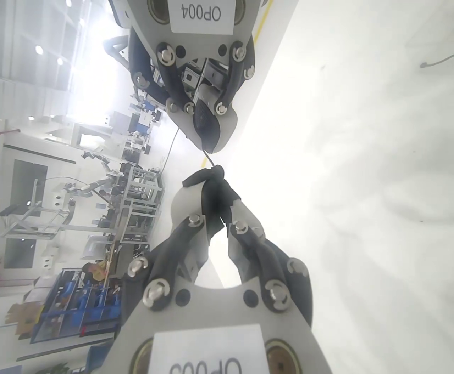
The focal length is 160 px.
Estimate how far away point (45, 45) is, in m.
4.304
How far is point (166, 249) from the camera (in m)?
0.077
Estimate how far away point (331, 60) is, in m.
0.300
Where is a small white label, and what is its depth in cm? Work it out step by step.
Location: (189, 16)
Edges: (169, 17), (234, 17)
Span in the image = 234 - 169 = 65 px
Physical span: about 3.4 cm
Depth = focal length * physical span / span in the image = 160 * 3.4 / 65 = 8.4 cm
